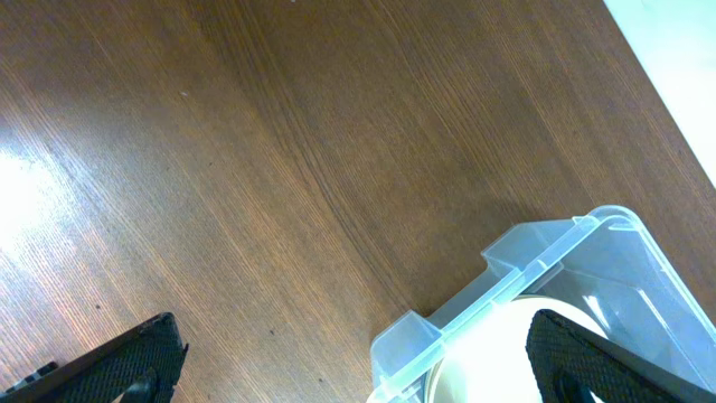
Query: How much greater is the camera distance to pixel (345, 132) than to pixel (482, 315) (cm)?
Result: 12.1 centimeters
Query: Say the depth of pixel (210, 331). Give it in cm.
Result: 38.9 centimeters
Query: distance camera pixel (188, 111)
Give it in cm.
Result: 38.7 centimeters
Query: What's the depth to pixel (502, 139) (cm)?
Result: 42.3 centimeters
